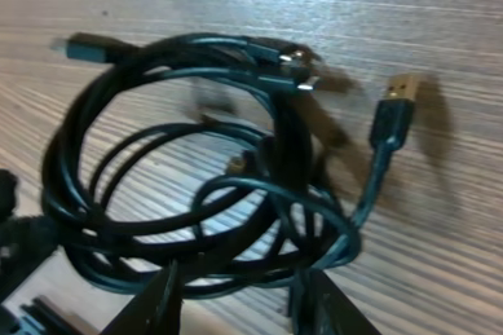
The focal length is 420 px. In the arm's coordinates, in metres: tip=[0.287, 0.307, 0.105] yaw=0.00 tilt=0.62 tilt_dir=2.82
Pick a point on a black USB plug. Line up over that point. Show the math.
Black USB plug: at (395, 108)
Where the gripper would land: (374, 173)
Error right in the image ≈ 0.005 m
Error up in the image ≈ 0.027 m
Image right, in the arm's axes = (cos(yaw), sin(yaw)) = (cos(0.00), sin(0.00)) = (1.000, 0.000)
Image up, in the arm's axes = (-sin(yaw), cos(yaw)) = (0.000, 1.000)
Move = error right * image right + error up * image up = 0.005 * (1.000, 0.000) + 0.027 * (0.000, 1.000) = (0.005, 0.027) m
Target = tip + move = (0.287, 0.307) + (0.005, 0.027) = (0.292, 0.334) m
Length of the move = sqrt(0.005^2 + 0.027^2) = 0.027 m
Lined up already (within 0.02 m)? 0.027 >= 0.02, so no
